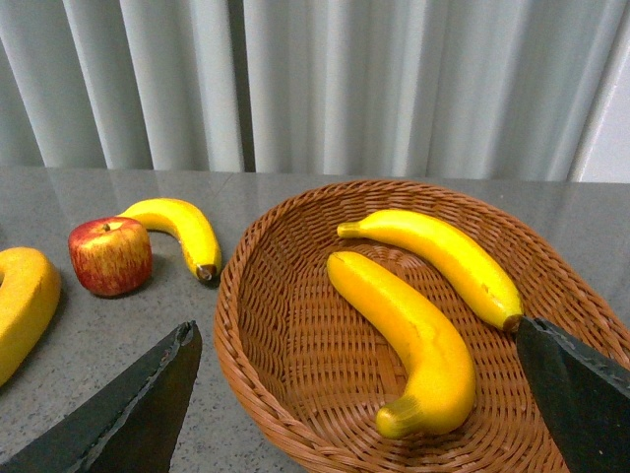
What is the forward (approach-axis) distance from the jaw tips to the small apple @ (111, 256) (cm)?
20.8 centimeters
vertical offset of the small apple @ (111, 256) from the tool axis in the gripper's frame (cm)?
11.0 centimeters down
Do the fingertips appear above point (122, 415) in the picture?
yes
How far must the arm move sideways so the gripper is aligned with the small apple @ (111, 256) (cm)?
18.4 centimeters left
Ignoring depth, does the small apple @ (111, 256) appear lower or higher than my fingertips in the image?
higher
